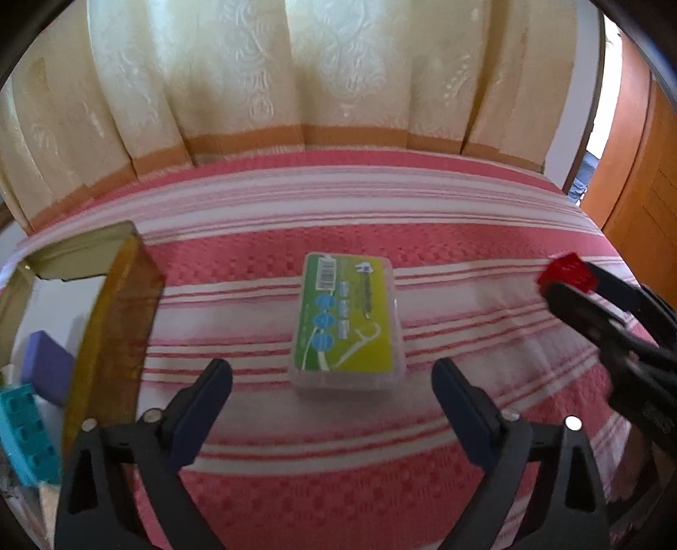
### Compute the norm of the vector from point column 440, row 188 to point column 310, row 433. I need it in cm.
27.8

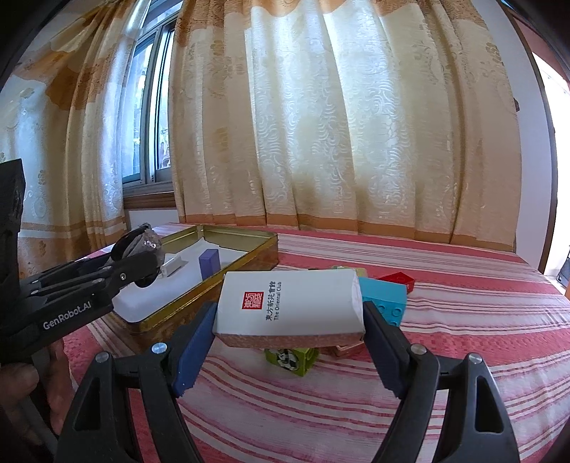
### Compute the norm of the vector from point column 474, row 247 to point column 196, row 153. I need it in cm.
84.4

